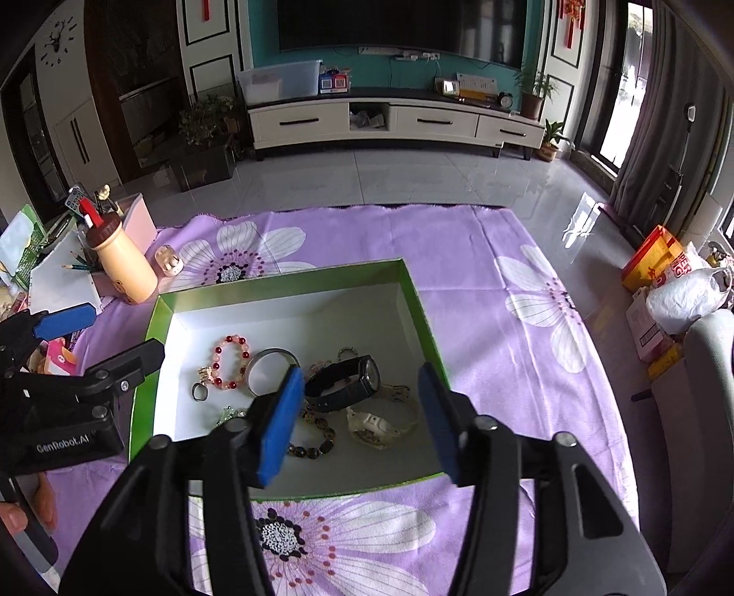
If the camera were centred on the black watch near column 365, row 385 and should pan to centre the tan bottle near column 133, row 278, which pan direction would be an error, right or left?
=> Right.
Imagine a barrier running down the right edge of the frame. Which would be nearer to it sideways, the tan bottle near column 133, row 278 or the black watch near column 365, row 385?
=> The black watch.
